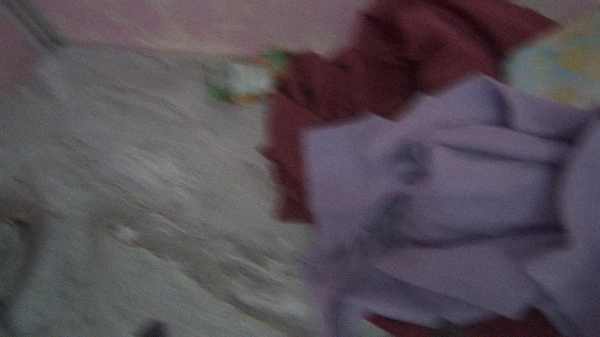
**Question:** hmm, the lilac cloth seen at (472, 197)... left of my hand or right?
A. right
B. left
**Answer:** A. right

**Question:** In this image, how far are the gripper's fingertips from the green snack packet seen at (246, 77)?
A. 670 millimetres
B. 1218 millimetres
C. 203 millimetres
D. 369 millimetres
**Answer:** D. 369 millimetres

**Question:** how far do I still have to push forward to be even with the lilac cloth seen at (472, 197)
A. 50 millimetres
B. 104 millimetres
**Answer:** B. 104 millimetres

